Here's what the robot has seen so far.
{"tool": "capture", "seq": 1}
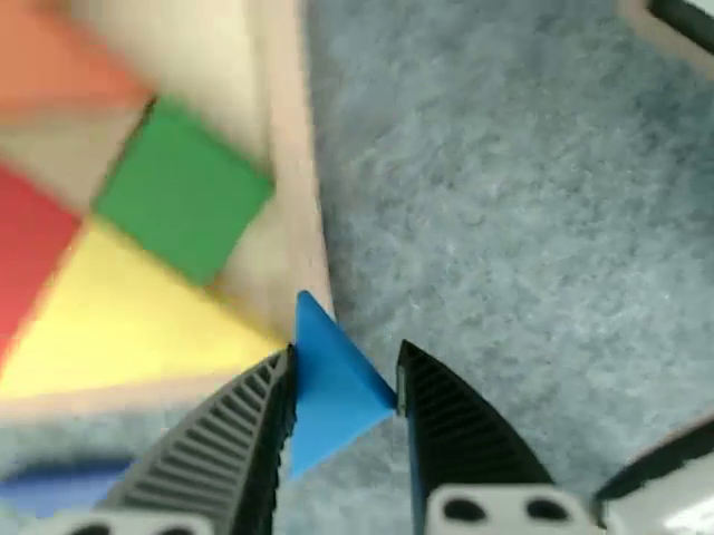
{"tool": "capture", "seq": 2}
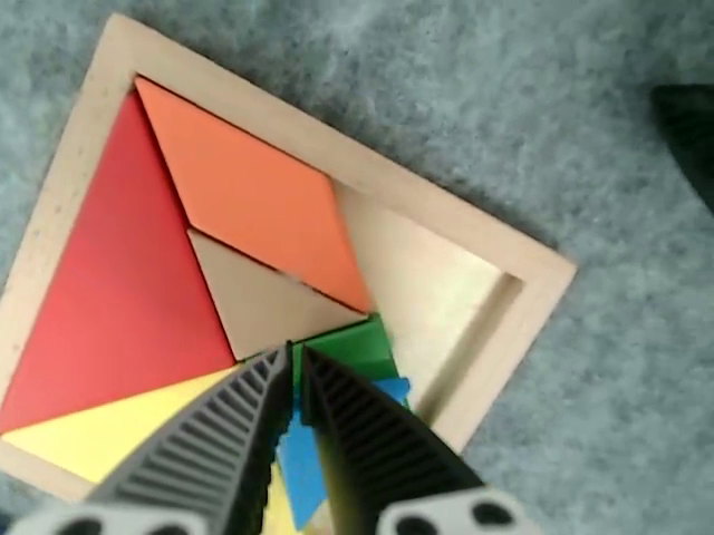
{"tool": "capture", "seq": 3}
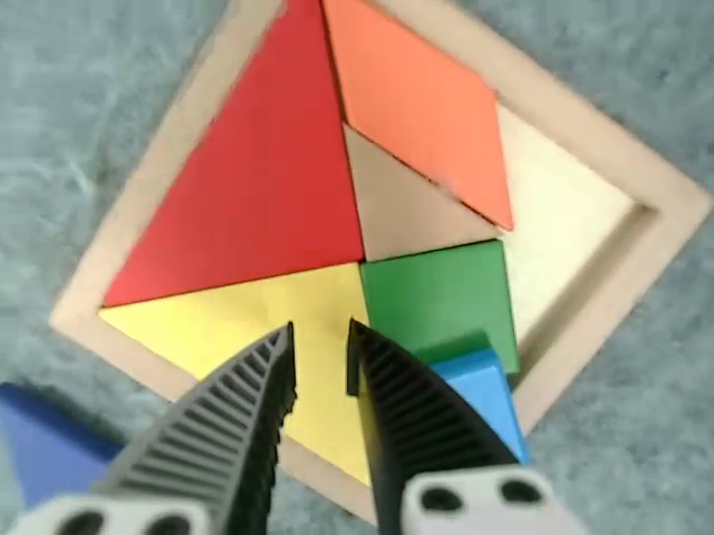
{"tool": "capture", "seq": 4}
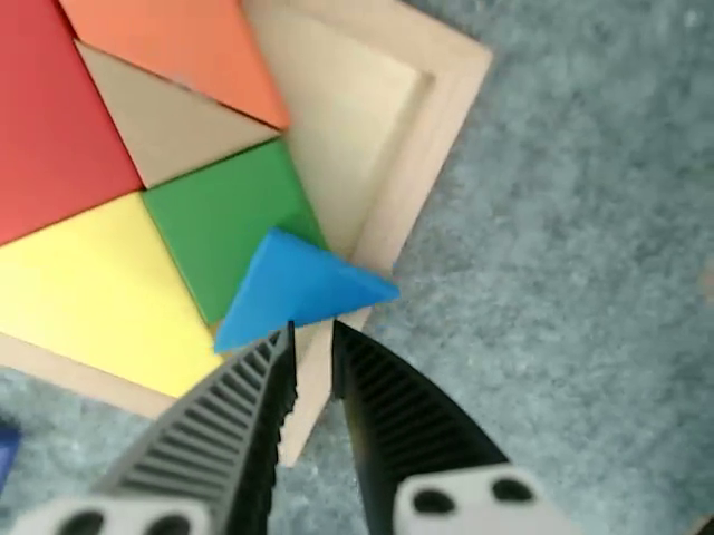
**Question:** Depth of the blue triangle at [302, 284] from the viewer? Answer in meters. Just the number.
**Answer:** 0.120

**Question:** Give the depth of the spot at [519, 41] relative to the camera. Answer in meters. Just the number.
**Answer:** 0.115

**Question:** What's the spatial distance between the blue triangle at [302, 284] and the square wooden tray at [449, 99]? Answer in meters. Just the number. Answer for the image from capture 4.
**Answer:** 0.054

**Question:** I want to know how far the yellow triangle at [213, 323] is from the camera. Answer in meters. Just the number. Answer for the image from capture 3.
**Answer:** 0.129

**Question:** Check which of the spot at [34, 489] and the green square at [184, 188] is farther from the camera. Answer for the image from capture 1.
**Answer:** spot at [34, 489]

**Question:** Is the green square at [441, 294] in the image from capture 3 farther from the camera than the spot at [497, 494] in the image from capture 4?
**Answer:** yes

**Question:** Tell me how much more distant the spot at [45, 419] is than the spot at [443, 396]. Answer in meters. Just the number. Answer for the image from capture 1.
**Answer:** 0.068

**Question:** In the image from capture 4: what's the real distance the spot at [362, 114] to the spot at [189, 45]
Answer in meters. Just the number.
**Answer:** 0.040

